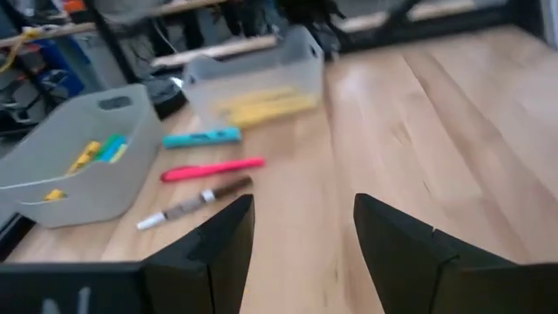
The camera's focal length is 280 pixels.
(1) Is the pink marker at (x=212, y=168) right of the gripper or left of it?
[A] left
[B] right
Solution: A
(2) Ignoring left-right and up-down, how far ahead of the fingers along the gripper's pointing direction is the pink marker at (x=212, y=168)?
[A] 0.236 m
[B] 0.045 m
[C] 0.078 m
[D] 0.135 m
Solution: A
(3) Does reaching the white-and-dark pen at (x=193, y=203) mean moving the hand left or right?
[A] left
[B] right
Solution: A
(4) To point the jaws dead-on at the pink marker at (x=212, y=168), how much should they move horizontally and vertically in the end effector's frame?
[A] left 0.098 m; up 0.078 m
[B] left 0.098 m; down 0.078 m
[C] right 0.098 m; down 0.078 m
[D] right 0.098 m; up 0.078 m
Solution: B
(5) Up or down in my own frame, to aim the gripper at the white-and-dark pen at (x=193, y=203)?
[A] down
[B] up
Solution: A
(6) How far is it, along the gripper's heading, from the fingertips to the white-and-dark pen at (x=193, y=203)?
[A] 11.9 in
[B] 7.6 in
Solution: B
